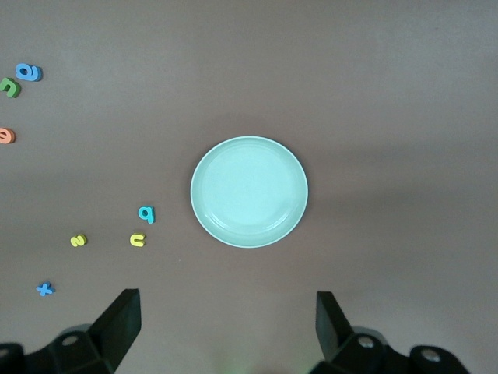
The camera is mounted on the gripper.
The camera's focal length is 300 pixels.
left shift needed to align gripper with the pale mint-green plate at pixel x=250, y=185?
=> no
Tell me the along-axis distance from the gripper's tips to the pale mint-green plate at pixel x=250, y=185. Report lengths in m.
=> 0.367 m from the fingertips.
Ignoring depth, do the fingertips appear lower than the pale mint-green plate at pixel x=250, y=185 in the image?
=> Yes.
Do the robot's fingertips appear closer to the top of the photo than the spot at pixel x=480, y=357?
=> Yes.
